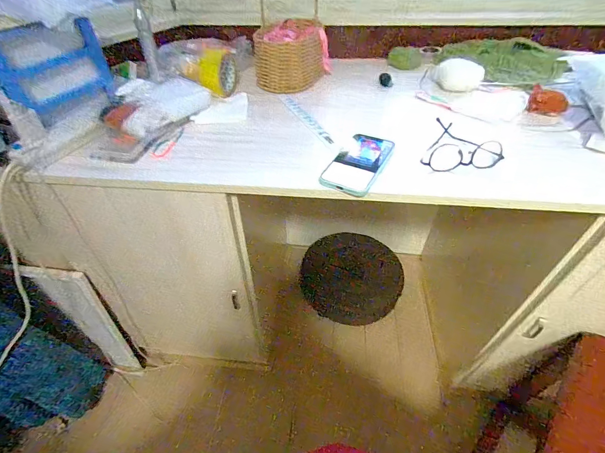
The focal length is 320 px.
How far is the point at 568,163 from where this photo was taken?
599mm

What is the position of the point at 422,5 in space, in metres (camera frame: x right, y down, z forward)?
(0.344, -0.644, 0.957)

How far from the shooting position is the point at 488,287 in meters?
1.262

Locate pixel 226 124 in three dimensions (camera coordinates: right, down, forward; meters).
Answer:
(-0.167, -0.222, 0.695)

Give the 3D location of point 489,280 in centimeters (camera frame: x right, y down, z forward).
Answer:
(70.0, 20.2, 125.9)

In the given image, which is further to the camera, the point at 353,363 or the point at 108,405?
the point at 353,363

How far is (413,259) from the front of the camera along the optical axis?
1.454 metres

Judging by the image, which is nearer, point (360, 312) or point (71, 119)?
point (71, 119)

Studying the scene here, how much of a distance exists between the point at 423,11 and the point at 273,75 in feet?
1.733

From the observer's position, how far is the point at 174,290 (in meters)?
1.046

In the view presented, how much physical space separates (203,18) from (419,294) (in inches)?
52.41

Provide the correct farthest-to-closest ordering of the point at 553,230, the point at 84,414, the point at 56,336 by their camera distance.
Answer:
1. the point at 553,230
2. the point at 84,414
3. the point at 56,336

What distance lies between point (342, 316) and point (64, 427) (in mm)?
966

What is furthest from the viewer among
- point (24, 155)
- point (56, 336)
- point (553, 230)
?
point (553, 230)

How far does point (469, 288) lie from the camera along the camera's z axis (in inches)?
51.37

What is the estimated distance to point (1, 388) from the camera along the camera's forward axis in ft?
2.338

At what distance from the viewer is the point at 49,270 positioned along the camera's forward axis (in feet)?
2.325

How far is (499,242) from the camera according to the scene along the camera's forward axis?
123.7 cm

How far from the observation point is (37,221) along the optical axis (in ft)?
2.120

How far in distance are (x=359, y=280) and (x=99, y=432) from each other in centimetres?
102.5

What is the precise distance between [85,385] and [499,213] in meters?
1.486

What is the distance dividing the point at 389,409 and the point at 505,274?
64.8 cm

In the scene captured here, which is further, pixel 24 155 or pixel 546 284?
pixel 546 284
